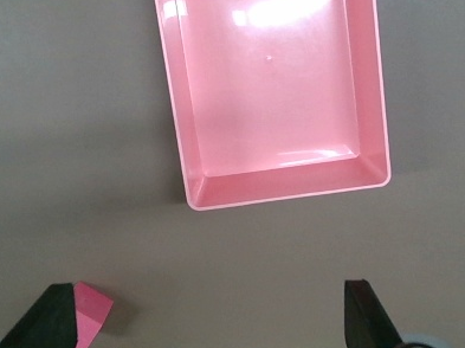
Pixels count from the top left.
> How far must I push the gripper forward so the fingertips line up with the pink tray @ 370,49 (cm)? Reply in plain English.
Ignoring sideways offset, the pink tray @ 370,49 is ahead of the fingertips along the tool axis by 37.1 centimetres.
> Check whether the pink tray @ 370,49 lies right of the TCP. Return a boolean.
true
